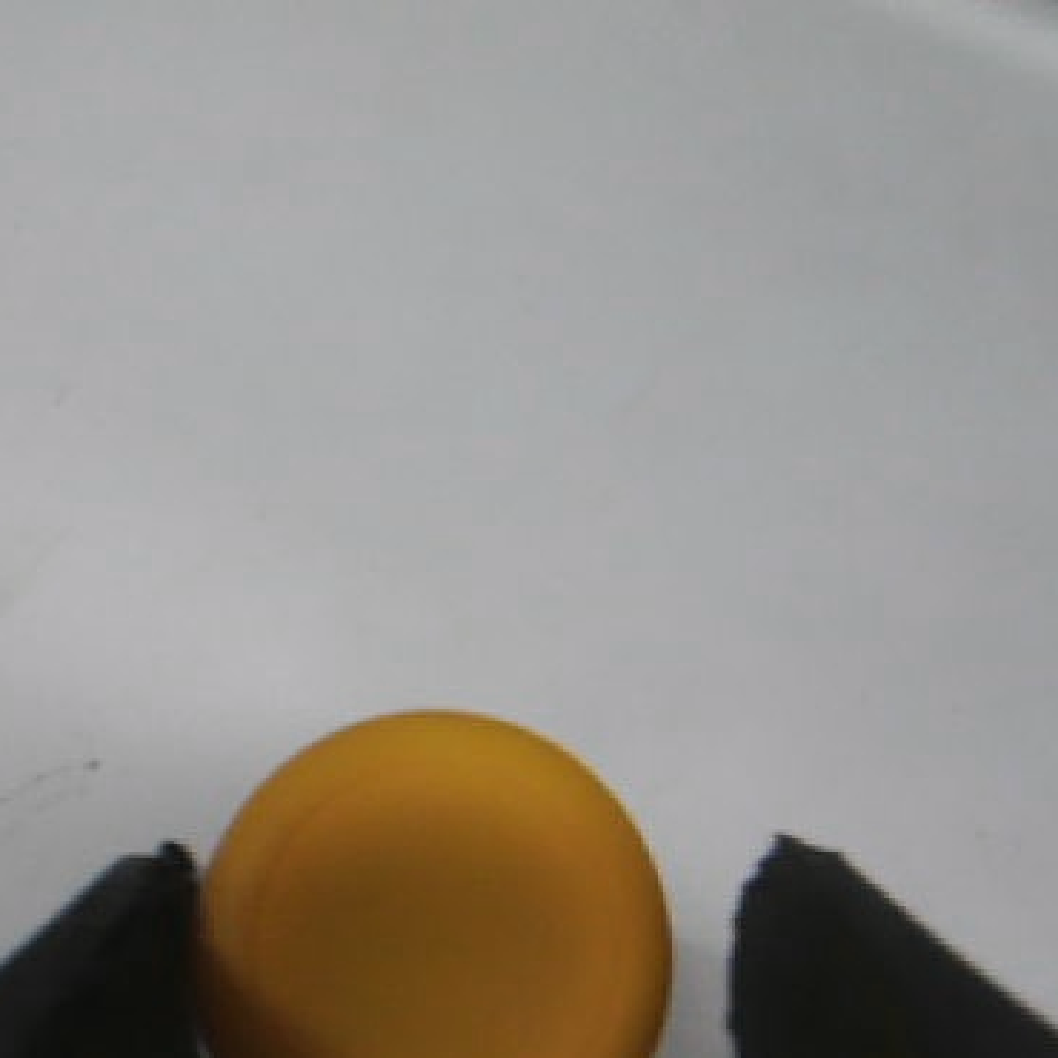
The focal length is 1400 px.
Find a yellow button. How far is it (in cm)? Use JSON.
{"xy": [436, 922], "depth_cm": 11.0}
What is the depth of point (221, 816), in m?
0.186
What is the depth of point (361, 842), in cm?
11.2
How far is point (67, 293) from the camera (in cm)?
20.3
